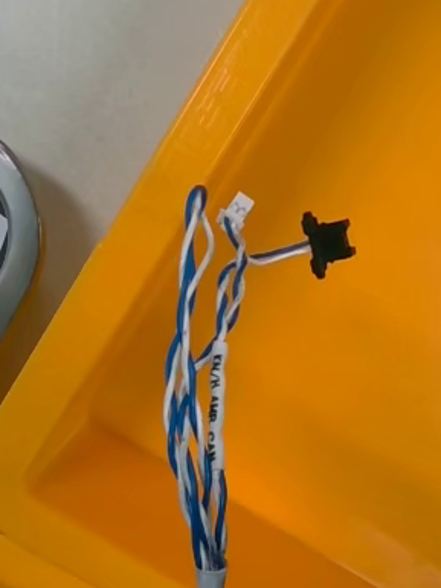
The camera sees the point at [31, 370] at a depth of 0.17 m.
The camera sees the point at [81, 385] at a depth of 0.17 m.
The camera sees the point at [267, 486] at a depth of 0.25 m.
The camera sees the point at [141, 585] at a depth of 0.18 m.
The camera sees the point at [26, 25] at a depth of 0.22 m.
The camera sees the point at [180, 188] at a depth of 0.16 m.
